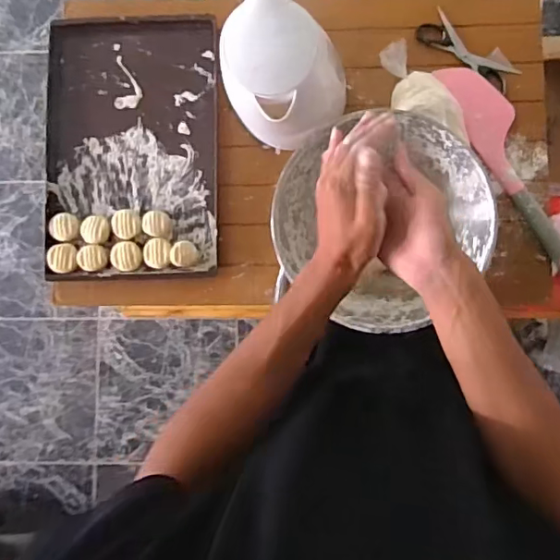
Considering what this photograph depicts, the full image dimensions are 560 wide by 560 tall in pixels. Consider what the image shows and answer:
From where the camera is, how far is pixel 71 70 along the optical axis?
734mm

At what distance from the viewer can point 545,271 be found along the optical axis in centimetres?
67.6

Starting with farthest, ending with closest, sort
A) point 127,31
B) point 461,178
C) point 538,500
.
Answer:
point 127,31 → point 461,178 → point 538,500

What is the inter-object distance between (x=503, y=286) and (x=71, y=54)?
69.0 cm

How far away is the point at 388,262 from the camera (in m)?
0.486

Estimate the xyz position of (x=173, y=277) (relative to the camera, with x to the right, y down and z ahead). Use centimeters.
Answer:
(-14.4, -1.0, 75.5)

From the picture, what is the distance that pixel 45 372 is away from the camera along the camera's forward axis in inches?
62.92

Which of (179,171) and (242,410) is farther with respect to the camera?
(179,171)

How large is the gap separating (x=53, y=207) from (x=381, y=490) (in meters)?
0.552

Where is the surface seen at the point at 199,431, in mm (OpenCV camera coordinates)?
(-64, 121, 476)

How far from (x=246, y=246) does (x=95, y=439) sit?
1090 mm

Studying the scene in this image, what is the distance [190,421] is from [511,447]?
268mm

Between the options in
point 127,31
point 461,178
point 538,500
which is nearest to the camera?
point 538,500

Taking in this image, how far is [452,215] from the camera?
0.659 meters

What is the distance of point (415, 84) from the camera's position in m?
0.653

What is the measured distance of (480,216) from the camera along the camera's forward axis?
0.618 metres

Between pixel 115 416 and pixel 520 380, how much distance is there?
1347 mm

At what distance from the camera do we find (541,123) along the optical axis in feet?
2.147

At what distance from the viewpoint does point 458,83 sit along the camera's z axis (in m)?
0.672

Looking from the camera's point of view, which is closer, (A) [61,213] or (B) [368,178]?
(B) [368,178]

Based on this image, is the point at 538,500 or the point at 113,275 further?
the point at 113,275

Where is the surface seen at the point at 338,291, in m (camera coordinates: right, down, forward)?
(0.057, 0.008, 0.496)

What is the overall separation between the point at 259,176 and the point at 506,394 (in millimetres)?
438
